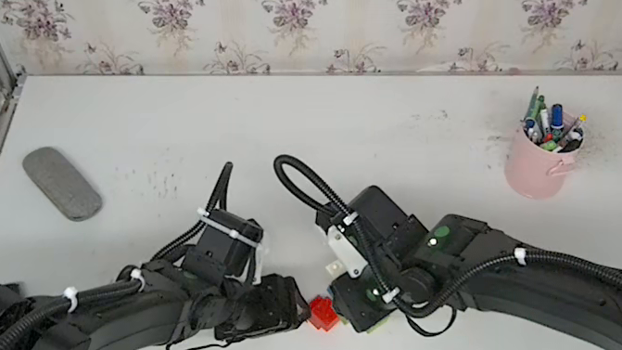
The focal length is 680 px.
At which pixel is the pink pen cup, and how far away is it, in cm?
(540, 156), 98.1 cm
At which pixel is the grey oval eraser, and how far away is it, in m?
(45, 165), 1.049 m
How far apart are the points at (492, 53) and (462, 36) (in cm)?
7.7
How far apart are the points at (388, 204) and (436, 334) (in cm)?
15.7
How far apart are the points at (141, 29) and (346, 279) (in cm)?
62.4
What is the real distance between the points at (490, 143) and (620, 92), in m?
0.292
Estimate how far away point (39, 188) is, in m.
1.049
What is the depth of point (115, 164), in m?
1.094
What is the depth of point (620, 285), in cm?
51.2
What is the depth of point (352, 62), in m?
1.250
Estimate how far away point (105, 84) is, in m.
1.247
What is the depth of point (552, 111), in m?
1.024
